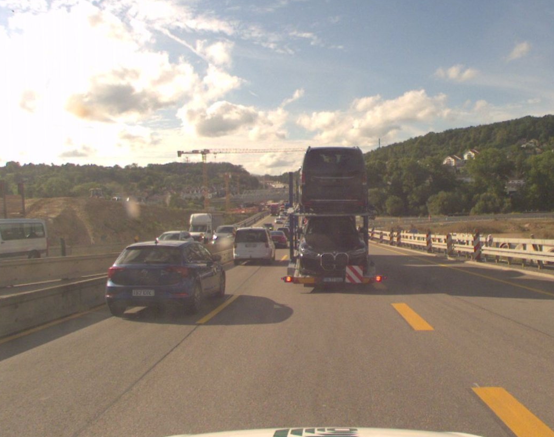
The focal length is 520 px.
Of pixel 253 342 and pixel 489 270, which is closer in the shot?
pixel 253 342

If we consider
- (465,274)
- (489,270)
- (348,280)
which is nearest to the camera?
(348,280)

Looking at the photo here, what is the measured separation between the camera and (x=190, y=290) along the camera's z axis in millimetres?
9686

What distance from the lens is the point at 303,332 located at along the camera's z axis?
782 centimetres

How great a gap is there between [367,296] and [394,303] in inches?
52.6

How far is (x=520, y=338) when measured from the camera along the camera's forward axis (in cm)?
690

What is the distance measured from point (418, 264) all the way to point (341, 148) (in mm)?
10517

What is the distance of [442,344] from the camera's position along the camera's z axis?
6708mm

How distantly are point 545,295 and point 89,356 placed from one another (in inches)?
381

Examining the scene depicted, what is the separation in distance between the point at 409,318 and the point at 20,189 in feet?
150

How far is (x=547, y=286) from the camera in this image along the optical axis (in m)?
13.1

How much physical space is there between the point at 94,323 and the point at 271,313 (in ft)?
10.4

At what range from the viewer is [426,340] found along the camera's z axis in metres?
6.90

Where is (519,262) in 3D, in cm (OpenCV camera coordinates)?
(1052, 189, 2146)

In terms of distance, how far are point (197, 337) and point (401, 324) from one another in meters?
3.31

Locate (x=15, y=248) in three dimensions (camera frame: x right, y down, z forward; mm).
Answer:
(-12046, 1405, 24783)

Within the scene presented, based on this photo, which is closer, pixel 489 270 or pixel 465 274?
pixel 465 274

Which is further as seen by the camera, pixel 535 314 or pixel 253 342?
pixel 535 314

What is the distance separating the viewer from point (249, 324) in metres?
8.71

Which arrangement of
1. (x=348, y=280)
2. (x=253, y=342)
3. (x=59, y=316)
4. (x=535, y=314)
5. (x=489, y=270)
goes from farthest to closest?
(x=489, y=270) → (x=348, y=280) → (x=59, y=316) → (x=535, y=314) → (x=253, y=342)

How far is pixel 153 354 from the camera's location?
263 inches

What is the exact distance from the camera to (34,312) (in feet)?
30.0

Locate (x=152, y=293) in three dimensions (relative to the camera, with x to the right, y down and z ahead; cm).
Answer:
(-219, 134, 937)
